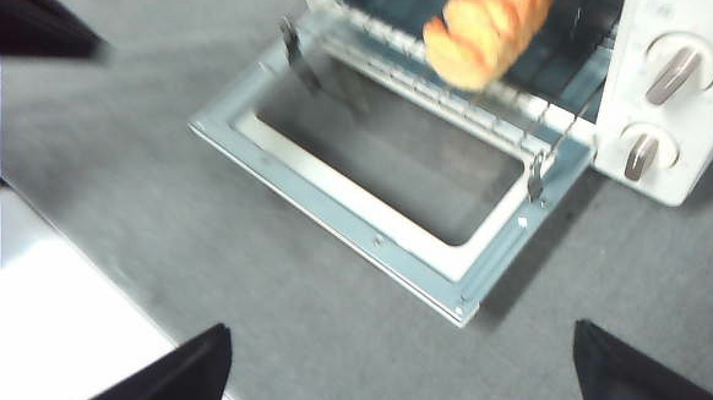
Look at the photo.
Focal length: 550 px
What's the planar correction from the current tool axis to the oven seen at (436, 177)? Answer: It's 2.9 centimetres to the right and 7.1 centimetres down.
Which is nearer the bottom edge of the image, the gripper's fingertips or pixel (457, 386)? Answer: Pixel (457, 386) is closer to the bottom edge than the gripper's fingertips.
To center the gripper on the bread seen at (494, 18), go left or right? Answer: Looks like right.
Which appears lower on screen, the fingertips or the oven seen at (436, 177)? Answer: In the photo, the fingertips appear lower than the oven seen at (436, 177).
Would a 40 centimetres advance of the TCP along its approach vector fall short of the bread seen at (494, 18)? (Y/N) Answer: N
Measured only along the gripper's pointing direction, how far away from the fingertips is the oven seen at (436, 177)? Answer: 33.2 centimetres from the fingertips.
